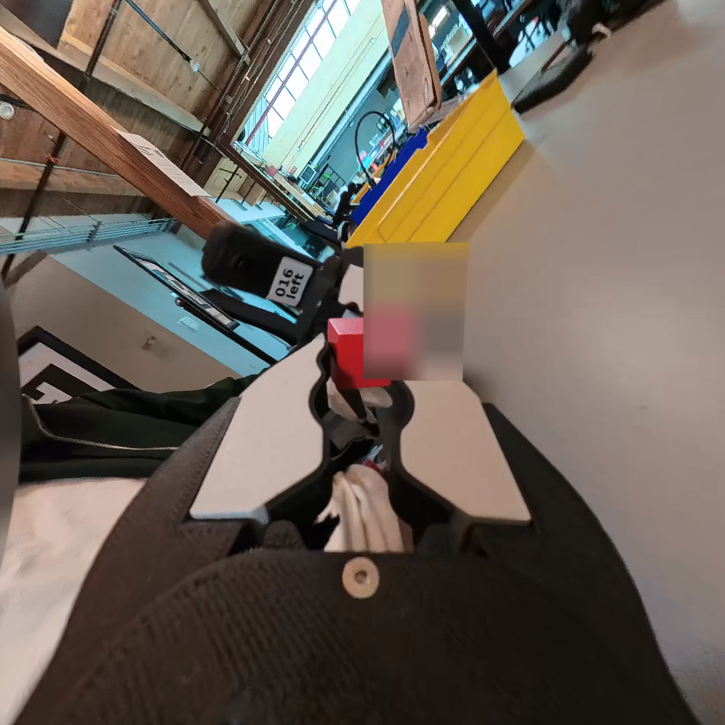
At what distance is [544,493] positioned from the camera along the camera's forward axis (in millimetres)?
69

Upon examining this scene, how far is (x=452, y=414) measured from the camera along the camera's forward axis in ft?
0.296

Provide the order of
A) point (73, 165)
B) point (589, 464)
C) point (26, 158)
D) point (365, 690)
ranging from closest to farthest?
point (365, 690)
point (589, 464)
point (26, 158)
point (73, 165)

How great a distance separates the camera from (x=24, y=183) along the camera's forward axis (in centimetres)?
291.6

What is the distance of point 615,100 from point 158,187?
1.994 meters

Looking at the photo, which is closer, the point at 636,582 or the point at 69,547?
the point at 636,582

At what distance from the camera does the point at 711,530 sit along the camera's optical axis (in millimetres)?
111

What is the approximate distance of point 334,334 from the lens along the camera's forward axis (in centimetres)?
13.2

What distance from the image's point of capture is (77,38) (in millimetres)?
2718

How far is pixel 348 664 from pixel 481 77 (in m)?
4.876

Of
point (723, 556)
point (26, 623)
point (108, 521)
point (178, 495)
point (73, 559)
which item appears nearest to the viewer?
point (178, 495)

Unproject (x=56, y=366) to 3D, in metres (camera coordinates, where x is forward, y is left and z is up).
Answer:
(0.672, 0.660, -0.010)

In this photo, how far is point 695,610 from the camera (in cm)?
10.3

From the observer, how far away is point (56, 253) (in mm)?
3477

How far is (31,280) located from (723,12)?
5.111 meters

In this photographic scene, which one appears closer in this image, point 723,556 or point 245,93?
point 723,556

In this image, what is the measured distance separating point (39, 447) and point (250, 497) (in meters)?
0.397

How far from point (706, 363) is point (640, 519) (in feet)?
0.253

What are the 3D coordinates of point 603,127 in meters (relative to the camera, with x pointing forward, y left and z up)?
(0.330, -0.256, 0.250)

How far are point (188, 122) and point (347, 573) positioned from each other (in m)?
6.202

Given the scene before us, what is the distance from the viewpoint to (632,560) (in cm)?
12.2

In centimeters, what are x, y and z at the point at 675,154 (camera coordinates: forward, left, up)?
(22.9, -23.1, 15.3)
